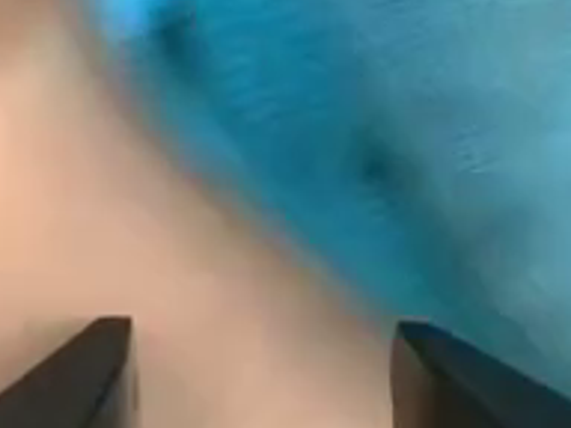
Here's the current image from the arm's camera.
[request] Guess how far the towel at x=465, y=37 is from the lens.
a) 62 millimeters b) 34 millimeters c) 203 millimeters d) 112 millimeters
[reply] d
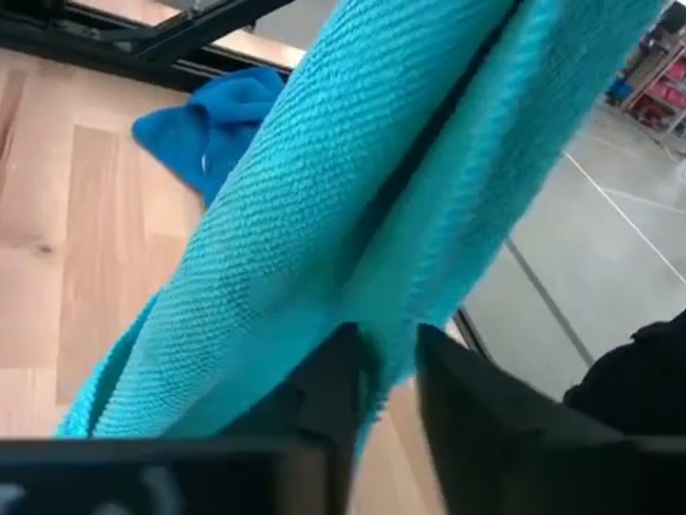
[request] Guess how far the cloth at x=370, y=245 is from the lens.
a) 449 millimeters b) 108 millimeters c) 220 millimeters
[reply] b
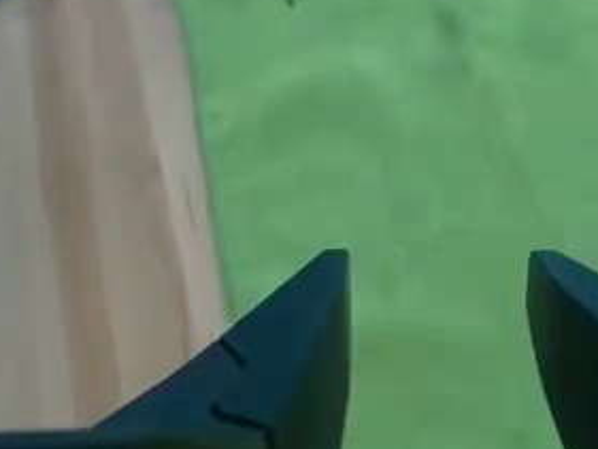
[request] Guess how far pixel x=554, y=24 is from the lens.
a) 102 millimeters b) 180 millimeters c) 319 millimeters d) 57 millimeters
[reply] c
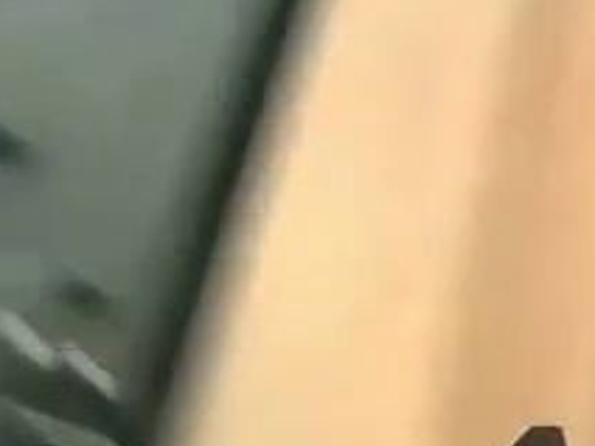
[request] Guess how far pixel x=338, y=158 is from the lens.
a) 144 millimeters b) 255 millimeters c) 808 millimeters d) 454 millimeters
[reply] b
